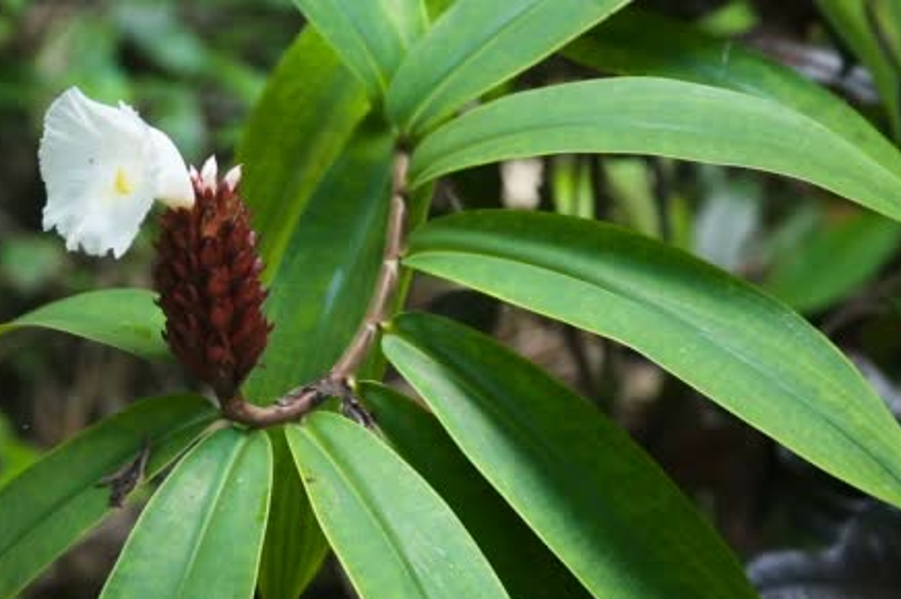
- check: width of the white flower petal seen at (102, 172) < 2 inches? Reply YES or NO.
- NO
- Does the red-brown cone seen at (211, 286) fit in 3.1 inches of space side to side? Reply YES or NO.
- YES
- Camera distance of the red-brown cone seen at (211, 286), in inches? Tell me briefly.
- Approximately 31.0 inches.
